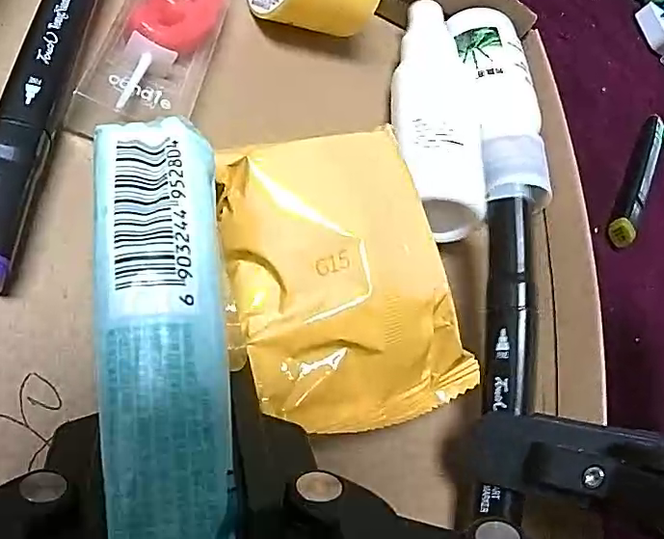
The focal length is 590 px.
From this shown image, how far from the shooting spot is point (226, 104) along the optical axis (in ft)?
0.549

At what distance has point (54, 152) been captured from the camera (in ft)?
0.434

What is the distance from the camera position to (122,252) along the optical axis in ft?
0.283

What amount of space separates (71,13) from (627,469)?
6.99 inches

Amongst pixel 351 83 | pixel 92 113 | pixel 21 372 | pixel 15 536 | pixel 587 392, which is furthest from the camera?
pixel 351 83

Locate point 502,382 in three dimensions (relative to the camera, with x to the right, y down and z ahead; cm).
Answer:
(5.1, 3.3, 16.8)

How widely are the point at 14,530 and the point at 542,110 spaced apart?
8.54 inches

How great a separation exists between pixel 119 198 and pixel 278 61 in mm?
112

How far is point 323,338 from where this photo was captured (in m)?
0.129

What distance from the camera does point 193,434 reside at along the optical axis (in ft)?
0.264

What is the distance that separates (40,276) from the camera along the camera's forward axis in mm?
122

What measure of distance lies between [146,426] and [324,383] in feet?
0.186

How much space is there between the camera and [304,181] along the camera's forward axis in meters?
0.135

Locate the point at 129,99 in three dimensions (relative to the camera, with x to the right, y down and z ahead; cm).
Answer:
(-5.2, -4.5, 14.6)

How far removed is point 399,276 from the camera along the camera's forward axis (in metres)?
0.140

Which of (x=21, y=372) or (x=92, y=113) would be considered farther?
(x=92, y=113)

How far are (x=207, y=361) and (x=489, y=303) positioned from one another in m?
0.120

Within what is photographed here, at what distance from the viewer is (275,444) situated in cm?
9.1

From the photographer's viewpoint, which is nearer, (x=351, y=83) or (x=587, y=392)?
(x=587, y=392)

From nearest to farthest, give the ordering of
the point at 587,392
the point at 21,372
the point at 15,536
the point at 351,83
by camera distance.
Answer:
the point at 15,536 → the point at 21,372 → the point at 587,392 → the point at 351,83

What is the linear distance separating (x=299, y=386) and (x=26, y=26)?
0.397 ft

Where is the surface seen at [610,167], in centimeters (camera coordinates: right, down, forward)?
(15.9, -5.2, 30.4)

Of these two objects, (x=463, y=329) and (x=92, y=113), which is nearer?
(x=92, y=113)
